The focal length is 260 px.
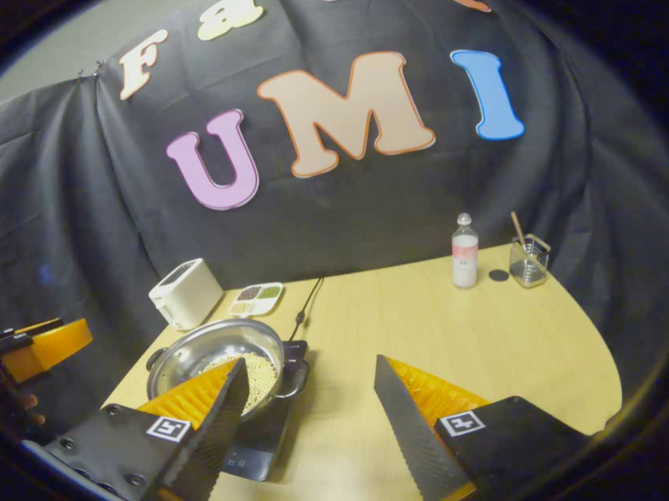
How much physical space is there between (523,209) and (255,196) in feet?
2.537

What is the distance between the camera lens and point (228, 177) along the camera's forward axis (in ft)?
2.007

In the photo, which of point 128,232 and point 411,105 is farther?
point 128,232

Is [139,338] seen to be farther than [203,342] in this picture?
Yes

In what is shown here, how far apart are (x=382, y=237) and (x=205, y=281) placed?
0.546 m

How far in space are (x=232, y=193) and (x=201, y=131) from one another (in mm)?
218

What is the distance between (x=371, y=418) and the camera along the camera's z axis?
314mm

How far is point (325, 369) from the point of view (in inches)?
17.39

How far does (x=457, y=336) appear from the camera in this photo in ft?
1.426

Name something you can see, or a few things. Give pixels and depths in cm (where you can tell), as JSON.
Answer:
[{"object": "white toaster", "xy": [186, 292], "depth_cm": 60.5}, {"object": "small divided dish", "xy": [255, 299], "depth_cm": 71.3}, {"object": "wooden table", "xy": [436, 338], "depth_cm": 44.8}, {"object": "dark induction cooktop", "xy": [265, 434], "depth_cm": 26.8}, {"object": "bottle", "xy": [464, 251], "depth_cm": 51.3}, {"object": "wire holder", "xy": [528, 260]}]

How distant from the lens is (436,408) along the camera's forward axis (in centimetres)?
8.4

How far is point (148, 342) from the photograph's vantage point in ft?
2.387

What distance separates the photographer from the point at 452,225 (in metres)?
0.655

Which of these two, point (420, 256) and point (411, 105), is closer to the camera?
point (411, 105)

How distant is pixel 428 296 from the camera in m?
0.582

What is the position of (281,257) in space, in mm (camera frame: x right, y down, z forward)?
(-156, 22, 741)

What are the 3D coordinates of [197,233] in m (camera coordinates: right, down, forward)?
(-0.405, -0.060, 0.678)

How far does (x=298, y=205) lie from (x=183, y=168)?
1.134ft
